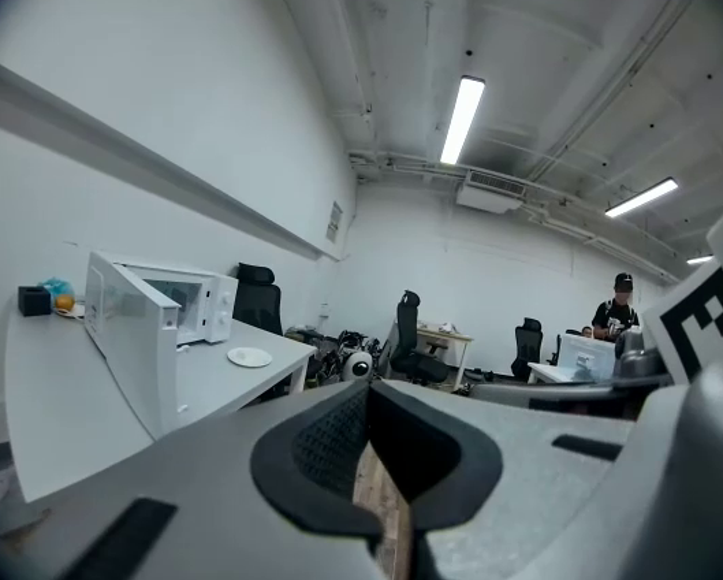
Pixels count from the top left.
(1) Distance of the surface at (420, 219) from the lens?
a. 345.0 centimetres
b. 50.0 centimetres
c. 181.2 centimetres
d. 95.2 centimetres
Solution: a. 345.0 centimetres
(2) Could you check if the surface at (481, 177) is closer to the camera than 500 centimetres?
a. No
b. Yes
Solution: b. Yes
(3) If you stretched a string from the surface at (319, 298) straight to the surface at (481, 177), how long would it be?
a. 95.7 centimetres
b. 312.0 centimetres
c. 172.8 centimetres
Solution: b. 312.0 centimetres
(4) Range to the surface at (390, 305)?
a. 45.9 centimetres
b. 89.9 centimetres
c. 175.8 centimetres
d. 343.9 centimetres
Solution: d. 343.9 centimetres
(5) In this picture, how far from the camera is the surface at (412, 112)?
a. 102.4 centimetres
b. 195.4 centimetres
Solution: b. 195.4 centimetres
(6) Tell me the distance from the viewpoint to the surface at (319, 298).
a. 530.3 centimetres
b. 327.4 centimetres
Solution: b. 327.4 centimetres
